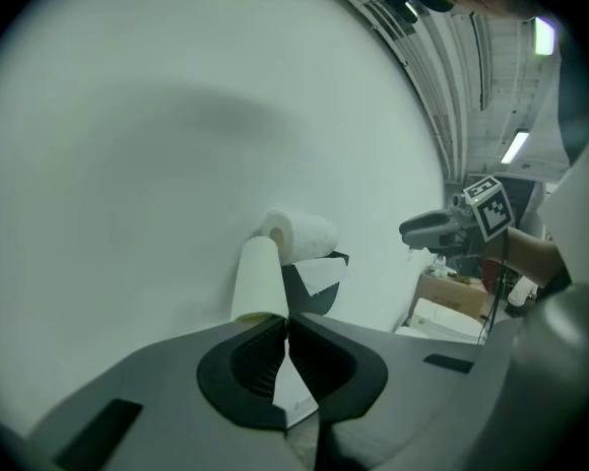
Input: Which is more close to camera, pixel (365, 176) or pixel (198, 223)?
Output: Pixel (198, 223)
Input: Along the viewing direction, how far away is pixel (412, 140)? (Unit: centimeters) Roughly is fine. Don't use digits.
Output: Eighty-three centimetres
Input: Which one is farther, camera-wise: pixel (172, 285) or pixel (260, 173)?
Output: Pixel (260, 173)
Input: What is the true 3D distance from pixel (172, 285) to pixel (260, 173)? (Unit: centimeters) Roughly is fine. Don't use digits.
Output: Twenty-four centimetres
